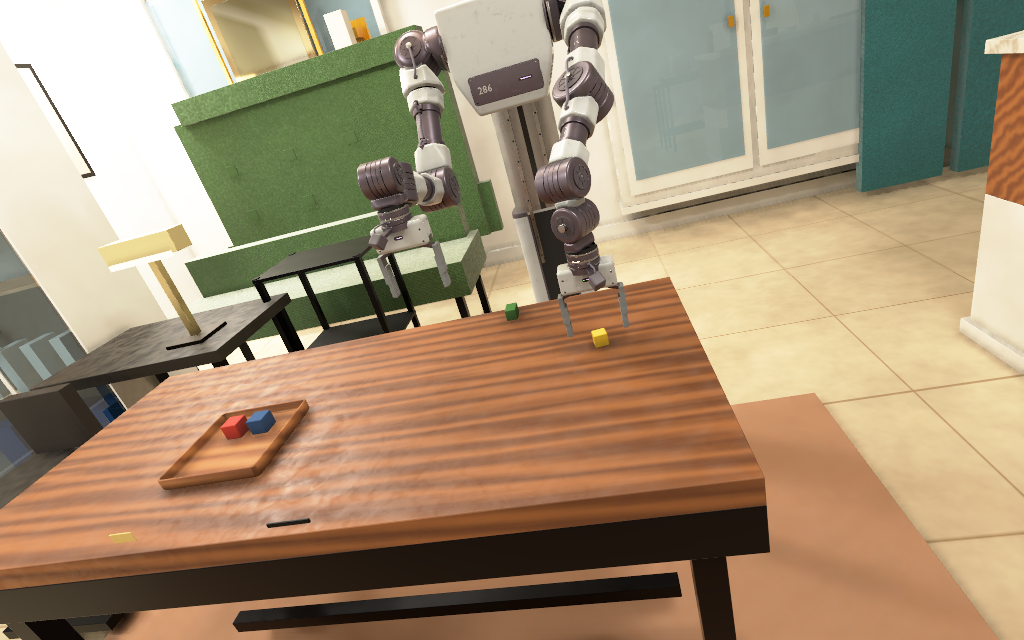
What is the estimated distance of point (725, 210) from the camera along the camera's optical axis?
388.8cm

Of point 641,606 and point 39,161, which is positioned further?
point 39,161

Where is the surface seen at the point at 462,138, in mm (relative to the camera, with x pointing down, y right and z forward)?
(-1111, -303, 3162)

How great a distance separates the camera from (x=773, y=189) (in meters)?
3.788

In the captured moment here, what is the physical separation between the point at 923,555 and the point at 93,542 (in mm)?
1805

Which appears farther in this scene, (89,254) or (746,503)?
(89,254)

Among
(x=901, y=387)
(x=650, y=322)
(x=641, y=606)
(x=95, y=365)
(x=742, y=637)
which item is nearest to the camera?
(x=650, y=322)

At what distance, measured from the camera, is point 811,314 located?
2.395 meters

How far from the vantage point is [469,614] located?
1456 mm

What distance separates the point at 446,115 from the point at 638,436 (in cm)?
277.9

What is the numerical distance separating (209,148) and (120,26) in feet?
4.705

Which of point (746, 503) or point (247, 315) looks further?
point (247, 315)

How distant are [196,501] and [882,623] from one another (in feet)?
4.838

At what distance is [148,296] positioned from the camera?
8.470ft

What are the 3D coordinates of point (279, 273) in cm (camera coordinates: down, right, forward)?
(-19.5, -97.7, 217.1)

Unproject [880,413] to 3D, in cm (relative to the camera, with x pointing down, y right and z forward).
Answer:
(31.6, 124.7, 174.8)

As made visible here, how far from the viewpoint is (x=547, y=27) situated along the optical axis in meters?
1.214

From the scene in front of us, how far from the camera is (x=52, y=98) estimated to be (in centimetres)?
357.3

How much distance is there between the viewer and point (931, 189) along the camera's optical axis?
10.904ft

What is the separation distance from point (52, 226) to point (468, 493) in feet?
8.035

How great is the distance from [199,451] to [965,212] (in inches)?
149.59

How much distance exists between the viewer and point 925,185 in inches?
134.18

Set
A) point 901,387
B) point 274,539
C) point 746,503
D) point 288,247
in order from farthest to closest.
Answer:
1. point 288,247
2. point 901,387
3. point 274,539
4. point 746,503
